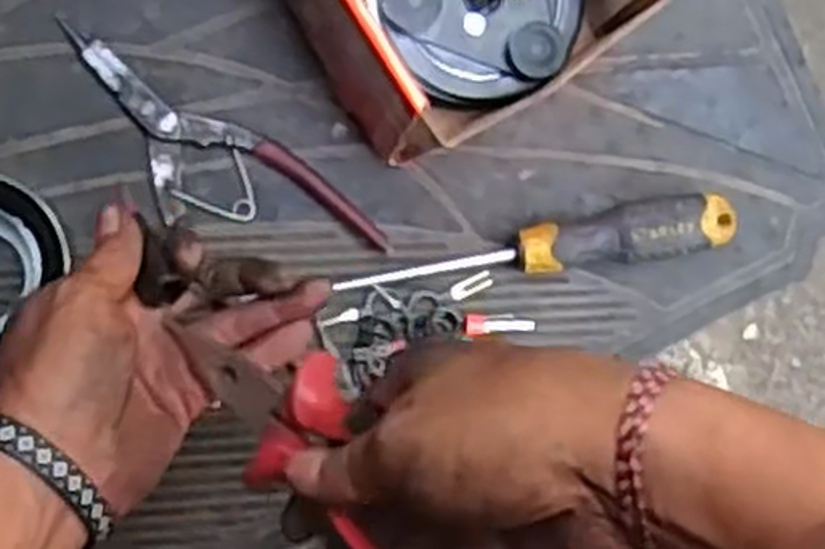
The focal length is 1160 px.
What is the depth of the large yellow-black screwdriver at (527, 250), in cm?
58.5
